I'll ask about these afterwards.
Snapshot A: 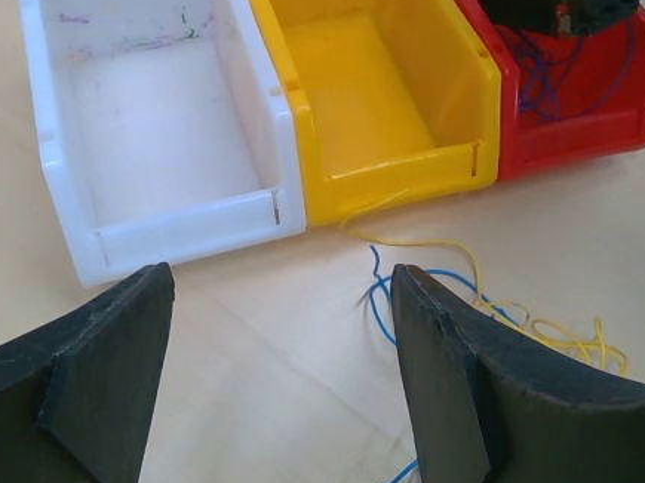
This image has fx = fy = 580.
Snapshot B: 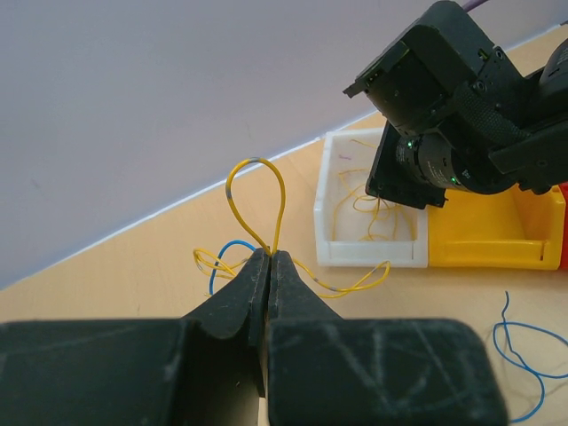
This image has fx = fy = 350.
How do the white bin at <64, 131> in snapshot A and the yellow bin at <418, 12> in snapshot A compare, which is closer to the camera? The white bin
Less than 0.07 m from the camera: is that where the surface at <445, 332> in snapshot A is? No
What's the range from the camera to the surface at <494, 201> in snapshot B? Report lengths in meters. 0.434 m
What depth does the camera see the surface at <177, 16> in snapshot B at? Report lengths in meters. 0.411 m
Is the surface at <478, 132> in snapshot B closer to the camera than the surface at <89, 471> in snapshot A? No
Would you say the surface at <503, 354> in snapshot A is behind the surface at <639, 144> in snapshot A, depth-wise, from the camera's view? No
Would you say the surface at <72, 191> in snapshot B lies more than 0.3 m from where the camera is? Yes
